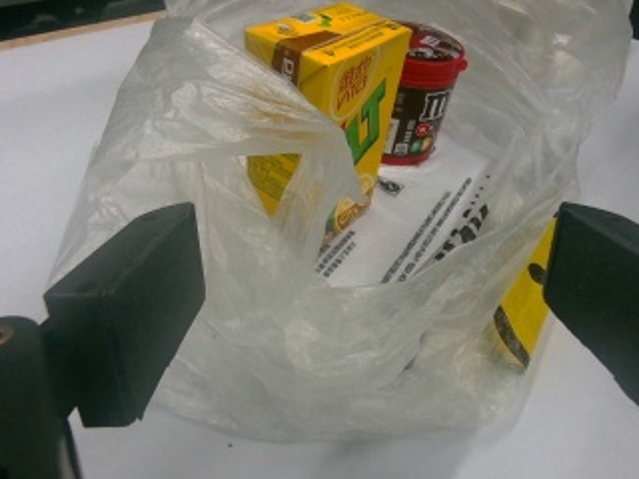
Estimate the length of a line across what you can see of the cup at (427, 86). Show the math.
Actual size ≈ 8.5 cm
Opposite edges: (415, 165), (437, 31)
Size in the image = √((437 - 415)² + (165 - 31)²) = 136 px
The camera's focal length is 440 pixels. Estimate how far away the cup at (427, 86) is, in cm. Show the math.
Depth = focal length · actual size / size in the image = 440 · 8.5 / 136 = 27.5 cm
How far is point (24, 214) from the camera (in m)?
0.226
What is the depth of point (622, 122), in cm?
39.7
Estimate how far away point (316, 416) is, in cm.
16.1
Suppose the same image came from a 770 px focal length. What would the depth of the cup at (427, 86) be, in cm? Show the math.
Depth = focal length · actual size / size in the image = 770 · 8.5 / 136 = 48.1 cm
